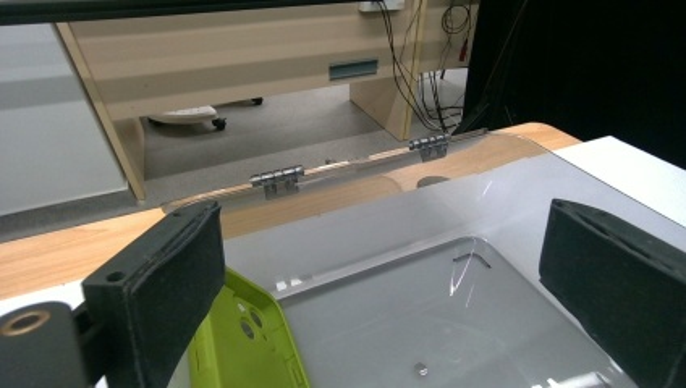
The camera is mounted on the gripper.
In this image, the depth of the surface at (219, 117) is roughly 180.7cm.
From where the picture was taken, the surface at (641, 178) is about 37.1cm away.
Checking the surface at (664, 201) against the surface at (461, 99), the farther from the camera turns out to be the surface at (461, 99).
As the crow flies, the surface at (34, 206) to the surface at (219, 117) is 86.4cm.
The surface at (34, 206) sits 118.4cm from the camera.
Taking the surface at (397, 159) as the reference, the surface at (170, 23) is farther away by 84.7cm.
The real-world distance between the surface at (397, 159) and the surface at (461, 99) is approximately 196.3cm.
